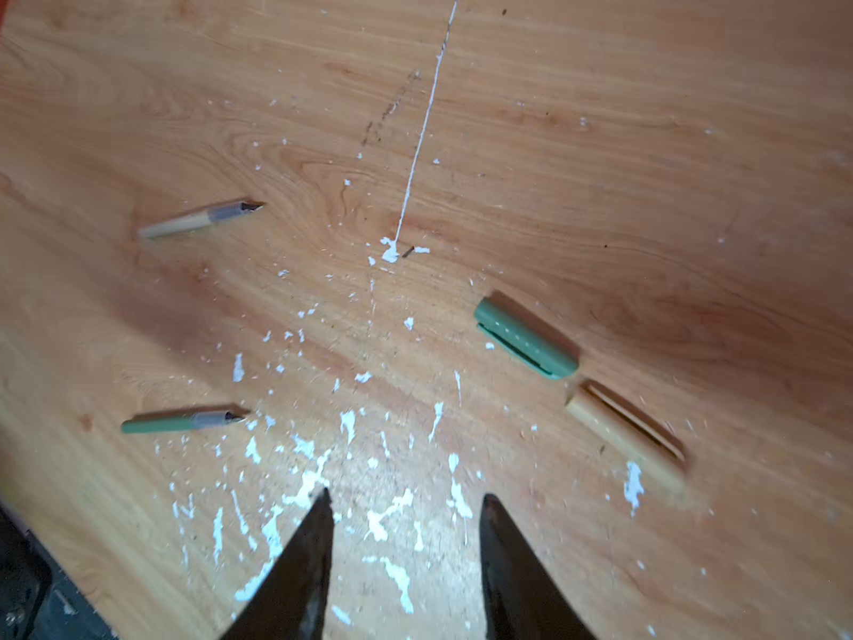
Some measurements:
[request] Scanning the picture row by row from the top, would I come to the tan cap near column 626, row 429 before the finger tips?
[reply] yes
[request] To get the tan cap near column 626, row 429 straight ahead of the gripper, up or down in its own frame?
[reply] down
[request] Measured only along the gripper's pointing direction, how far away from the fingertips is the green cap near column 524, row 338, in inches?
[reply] around 4.0 inches
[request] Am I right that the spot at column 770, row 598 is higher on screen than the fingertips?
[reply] no
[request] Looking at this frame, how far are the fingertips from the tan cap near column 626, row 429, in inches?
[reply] around 5.2 inches
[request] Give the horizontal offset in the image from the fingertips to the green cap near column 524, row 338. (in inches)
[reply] right by 2.4 inches
